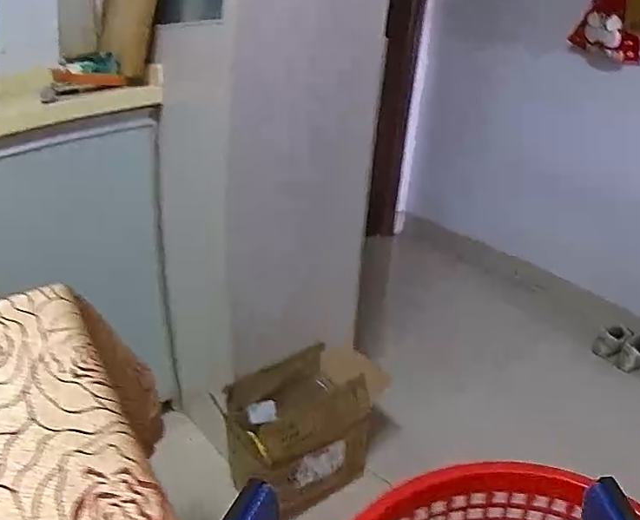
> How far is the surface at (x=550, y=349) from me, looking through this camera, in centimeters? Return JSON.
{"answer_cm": 162.7}
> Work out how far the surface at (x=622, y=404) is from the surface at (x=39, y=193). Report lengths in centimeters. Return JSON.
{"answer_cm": 158.0}
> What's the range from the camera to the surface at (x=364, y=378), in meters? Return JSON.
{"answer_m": 1.039}
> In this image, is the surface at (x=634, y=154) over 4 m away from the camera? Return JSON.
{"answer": false}
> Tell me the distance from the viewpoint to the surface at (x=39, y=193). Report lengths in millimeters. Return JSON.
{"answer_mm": 899}
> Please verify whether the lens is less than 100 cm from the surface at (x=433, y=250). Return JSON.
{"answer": false}
